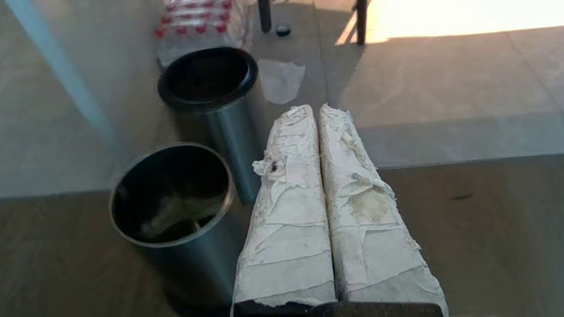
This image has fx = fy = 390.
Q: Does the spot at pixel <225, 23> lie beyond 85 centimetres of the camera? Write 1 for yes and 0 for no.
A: 1
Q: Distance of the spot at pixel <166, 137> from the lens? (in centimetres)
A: around 112.9 centimetres
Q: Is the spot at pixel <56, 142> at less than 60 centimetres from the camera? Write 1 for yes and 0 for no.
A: 0
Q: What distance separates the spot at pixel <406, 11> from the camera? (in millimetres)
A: around 1423 millimetres
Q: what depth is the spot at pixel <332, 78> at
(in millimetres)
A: around 1218 millimetres
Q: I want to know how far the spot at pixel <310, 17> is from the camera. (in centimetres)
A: around 145.9 centimetres
